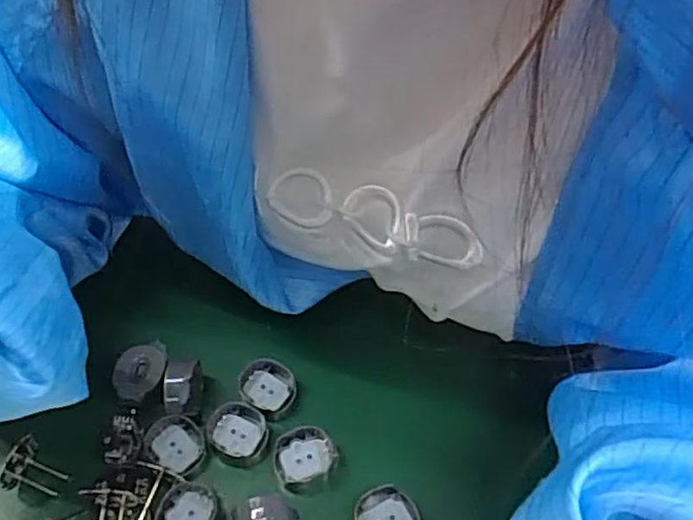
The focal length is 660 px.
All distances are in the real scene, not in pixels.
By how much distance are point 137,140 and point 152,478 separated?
6.05 inches

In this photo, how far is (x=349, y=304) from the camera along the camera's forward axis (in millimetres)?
369

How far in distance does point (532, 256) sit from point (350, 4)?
0.10 m

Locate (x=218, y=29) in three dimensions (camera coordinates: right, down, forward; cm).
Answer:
(-4.1, -7.3, 20.7)

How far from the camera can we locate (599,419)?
0.711 ft

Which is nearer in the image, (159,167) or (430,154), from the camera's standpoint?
(430,154)

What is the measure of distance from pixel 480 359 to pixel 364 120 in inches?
7.01

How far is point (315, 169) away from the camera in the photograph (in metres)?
0.24

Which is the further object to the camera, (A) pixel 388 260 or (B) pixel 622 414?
(A) pixel 388 260

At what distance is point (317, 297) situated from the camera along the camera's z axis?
0.35m

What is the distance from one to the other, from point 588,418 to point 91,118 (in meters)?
0.23

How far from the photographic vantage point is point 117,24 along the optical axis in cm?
21.9

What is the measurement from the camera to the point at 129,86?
23.7 cm

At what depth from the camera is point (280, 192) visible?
257 millimetres

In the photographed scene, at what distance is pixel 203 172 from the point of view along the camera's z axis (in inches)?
10.05

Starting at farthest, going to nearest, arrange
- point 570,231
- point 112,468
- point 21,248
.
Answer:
point 112,468
point 21,248
point 570,231

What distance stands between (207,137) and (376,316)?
0.535ft

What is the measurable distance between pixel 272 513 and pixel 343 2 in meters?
0.20

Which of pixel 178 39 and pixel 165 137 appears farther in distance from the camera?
pixel 165 137

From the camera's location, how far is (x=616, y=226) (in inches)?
7.38

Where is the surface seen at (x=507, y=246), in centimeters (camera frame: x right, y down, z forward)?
(5.3, -0.5, 22.1)

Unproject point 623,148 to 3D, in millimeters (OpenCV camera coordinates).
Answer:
(68, -28, 165)

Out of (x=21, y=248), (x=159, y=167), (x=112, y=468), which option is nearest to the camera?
(x=21, y=248)
